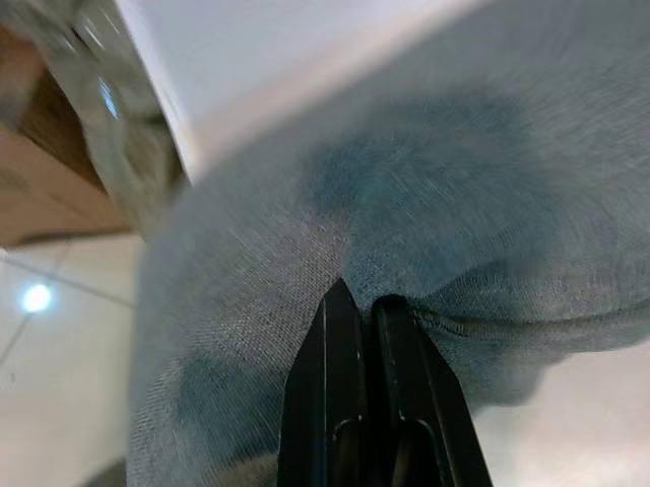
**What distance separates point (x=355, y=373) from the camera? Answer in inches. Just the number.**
2.9

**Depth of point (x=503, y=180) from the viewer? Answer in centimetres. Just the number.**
10.3

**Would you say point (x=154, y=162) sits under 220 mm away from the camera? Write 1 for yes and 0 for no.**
0

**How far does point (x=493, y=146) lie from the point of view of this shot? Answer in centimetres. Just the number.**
11.0

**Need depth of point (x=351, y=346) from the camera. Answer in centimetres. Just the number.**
7.9

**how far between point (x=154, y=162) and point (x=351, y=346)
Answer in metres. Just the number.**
0.442

